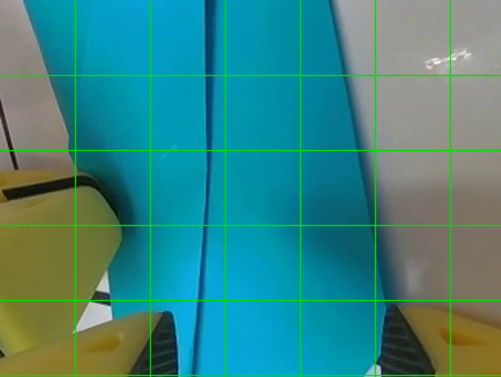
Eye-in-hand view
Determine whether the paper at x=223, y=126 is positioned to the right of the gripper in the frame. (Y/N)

N

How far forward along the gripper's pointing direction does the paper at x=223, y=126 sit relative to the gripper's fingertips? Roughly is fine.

approx. 3cm

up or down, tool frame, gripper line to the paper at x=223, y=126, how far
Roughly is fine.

up: 2cm

